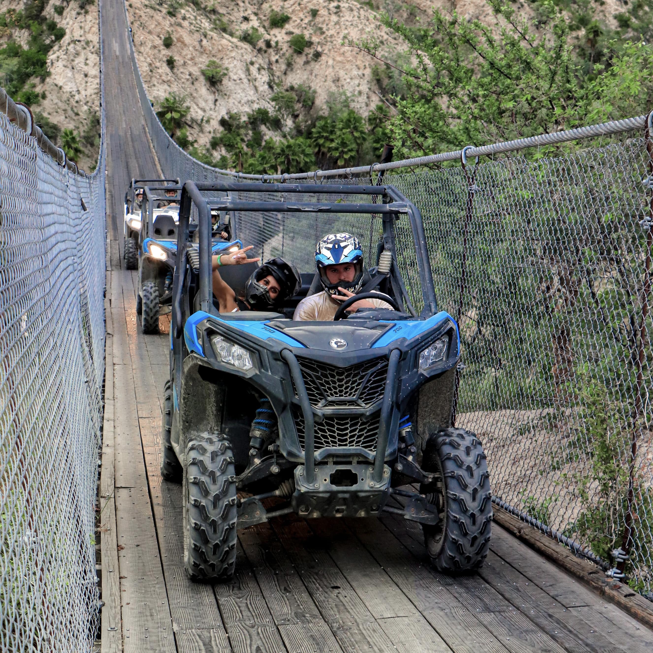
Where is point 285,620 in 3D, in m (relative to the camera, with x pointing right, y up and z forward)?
(-0.19, -1.36, 3.74)

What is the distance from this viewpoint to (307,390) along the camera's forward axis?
381 cm

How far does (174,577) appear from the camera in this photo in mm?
4125

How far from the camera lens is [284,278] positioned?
17.1ft

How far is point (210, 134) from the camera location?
235 ft

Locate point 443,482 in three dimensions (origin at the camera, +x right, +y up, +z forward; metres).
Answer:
(0.59, -0.78, 4.08)

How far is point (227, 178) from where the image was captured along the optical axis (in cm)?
1523

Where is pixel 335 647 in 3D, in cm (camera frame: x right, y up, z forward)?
(4, -139, 350)

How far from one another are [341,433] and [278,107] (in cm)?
7419

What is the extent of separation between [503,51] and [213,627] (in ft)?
51.4

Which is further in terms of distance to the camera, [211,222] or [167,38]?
[167,38]

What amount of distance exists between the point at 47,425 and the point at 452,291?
4.22m

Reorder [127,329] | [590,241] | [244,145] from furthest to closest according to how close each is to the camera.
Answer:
1. [244,145]
2. [127,329]
3. [590,241]

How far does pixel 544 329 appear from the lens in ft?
20.9

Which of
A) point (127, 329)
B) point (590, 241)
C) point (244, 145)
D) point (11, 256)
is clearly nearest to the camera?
point (11, 256)

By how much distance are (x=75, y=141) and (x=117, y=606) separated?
59.3 meters

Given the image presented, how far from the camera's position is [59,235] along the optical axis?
4.86m

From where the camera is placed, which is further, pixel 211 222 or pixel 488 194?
pixel 488 194

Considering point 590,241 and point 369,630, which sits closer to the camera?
point 369,630

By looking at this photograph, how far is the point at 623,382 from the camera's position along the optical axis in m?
4.27

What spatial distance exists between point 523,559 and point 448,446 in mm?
871

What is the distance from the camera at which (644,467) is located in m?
4.20

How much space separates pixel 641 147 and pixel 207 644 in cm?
345
